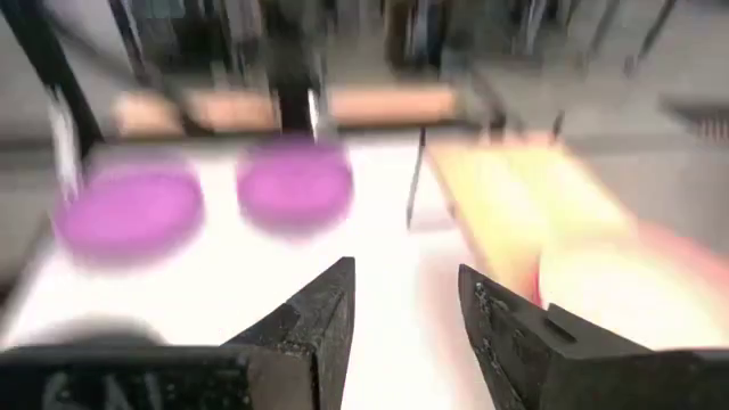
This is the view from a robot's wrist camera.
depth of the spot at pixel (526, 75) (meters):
3.062
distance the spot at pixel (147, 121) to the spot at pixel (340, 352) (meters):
0.790
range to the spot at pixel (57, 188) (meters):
0.623
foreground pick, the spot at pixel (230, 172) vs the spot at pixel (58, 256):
spot at pixel (58, 256)
